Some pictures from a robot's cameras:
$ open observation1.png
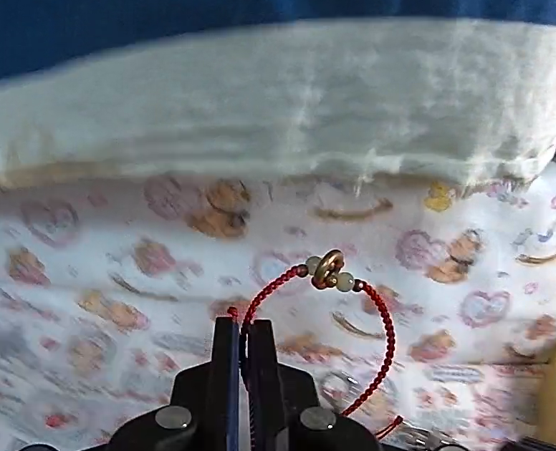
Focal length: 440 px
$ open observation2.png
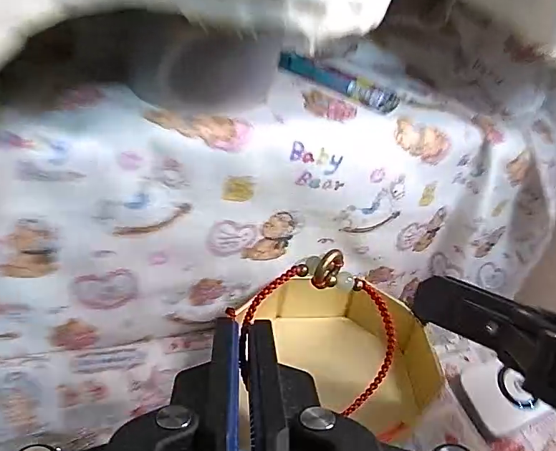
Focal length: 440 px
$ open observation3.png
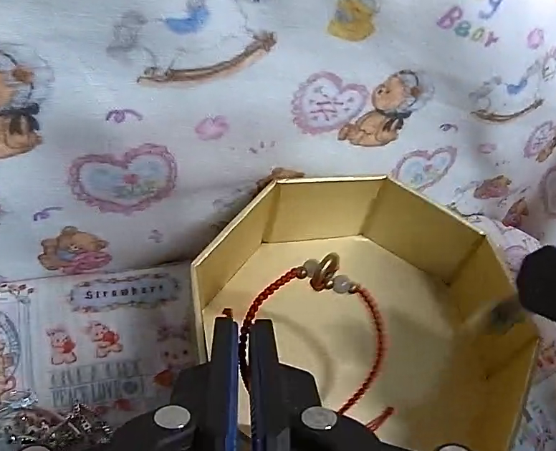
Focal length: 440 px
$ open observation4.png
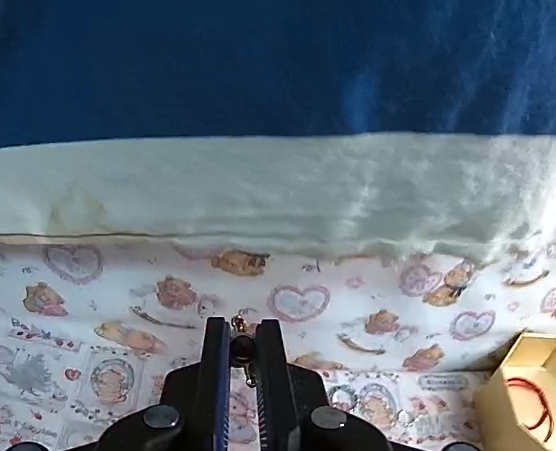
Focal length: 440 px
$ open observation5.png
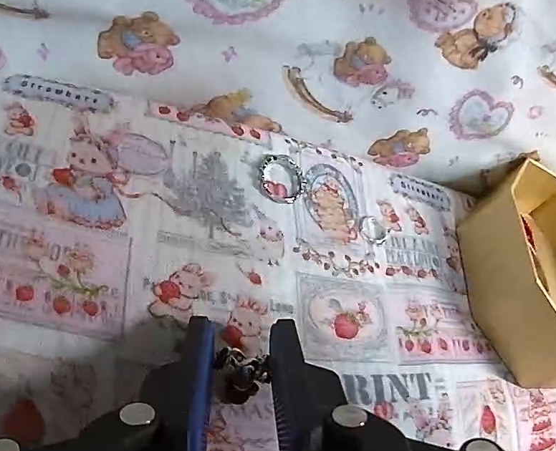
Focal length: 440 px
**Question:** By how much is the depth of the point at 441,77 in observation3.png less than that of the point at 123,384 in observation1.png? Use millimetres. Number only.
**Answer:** 76

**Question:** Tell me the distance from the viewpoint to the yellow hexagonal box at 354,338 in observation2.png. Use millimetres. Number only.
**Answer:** 291

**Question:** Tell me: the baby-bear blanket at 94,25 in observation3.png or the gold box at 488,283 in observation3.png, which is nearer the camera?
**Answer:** baby-bear blanket

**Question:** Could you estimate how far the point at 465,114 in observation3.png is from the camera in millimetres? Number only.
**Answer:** 171

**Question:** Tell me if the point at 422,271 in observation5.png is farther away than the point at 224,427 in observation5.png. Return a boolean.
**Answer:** True

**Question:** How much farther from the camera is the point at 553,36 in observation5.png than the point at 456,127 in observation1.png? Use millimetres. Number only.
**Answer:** 38

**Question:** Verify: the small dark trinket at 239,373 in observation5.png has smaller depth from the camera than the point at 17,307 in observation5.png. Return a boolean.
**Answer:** False

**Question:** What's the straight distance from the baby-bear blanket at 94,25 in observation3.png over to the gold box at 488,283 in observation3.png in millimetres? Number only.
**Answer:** 168

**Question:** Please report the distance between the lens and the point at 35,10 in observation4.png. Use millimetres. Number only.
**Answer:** 127

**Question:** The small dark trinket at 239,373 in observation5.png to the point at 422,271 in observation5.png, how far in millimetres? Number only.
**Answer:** 103

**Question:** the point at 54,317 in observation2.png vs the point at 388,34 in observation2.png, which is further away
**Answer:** point at 388,34 in observation2.png

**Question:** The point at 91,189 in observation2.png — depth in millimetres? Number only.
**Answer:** 182

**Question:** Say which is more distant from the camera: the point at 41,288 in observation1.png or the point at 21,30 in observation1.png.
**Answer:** point at 41,288 in observation1.png

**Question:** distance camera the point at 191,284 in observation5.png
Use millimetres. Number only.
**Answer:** 137

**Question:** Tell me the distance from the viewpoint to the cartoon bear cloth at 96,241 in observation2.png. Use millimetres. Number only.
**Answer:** 203

